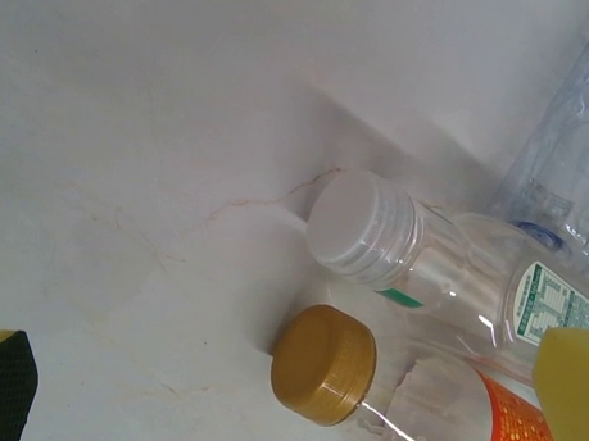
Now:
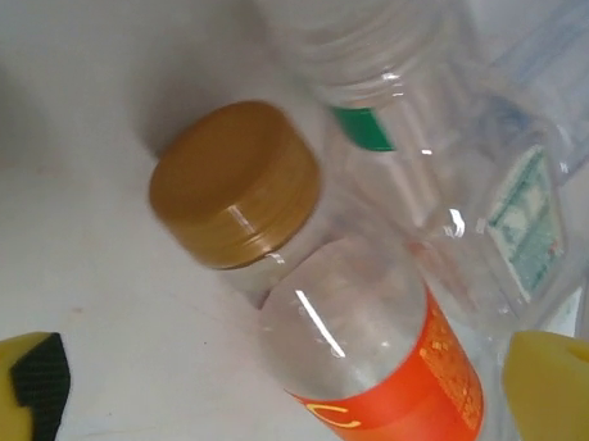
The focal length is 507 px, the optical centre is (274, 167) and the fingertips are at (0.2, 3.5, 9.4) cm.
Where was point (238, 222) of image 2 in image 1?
[329, 393]
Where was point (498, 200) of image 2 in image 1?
[516, 314]
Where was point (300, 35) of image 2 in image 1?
[335, 264]
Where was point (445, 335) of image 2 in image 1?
[523, 425]
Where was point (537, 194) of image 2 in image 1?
[553, 294]
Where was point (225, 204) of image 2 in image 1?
[317, 384]
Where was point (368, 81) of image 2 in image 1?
[389, 273]
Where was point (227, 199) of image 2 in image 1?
[318, 381]
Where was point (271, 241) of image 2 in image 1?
[355, 397]
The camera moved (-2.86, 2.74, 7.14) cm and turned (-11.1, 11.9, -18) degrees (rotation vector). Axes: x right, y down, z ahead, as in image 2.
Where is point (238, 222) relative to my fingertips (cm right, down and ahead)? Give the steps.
In image 1: (329, 393)
Lens distortion: small
Corrected for the turn = (329, 393) rotated by (11.1, -11.9, 18) degrees = (170, 276)
Shift in x = 170 - 238 = -68 px
Pixels from centre = 170 - 274 = -104 px
Depth = (focal length * move right - pixels from centre * move ahead) / shift = (507 * (-2.86) - (-104) * 7.14) / (-68) = (-1450.02 - (-742.56)) / (-68) = -707.46 / (-68) = 10.4 cm
Right of the camera = (x - centre x) * depth / focal length = (238 - 274) * 10.4 / 507 = -0.7 cm
Down from the camera = (y - centre y) * depth / focal length = (222 - 167) * 10.4 / 507 = 1.1 cm
From the fingertips = (right, down, depth) - fingertips = (-0.7, 1.1, 10.4) - (0.2, 3.5, 9.4) = (-0.9, -2.4, 1.0) cm
Between the fingers? no
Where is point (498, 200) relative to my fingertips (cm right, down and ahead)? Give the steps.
In image 1: (516, 314)
Lens distortion: small
Corrected for the turn = (516, 314) rotated by (11.1, -11.9, 18) degrees = (355, 252)
Shift in x = 355 - 498 = -143 px
Pixels from centre = 355 - 274 = 81 px
Depth = (focal length * move right - pixels from centre * move ahead) / shift = (507 * (-2.86) - 81 * 7.14) / (-143) = (-1450.02 - 578.34) / (-143) = -2028.36 / (-143) = 14.2 cm
Right of the camera = (x - centre x) * depth / focal length = (498 - 274) * 14.2 / 507 = 6.3 cm
Down from the camera = (y - centre y) * depth / focal length = (200 - 167) * 14.2 / 507 = 0.9 cm
From the fingertips = (right, down, depth) - fingertips = (6.3, 0.9, 14.2) - (0.2, 3.5, 9.4) = (6.1, -2.6, 4.8) cm
Between the fingers? no
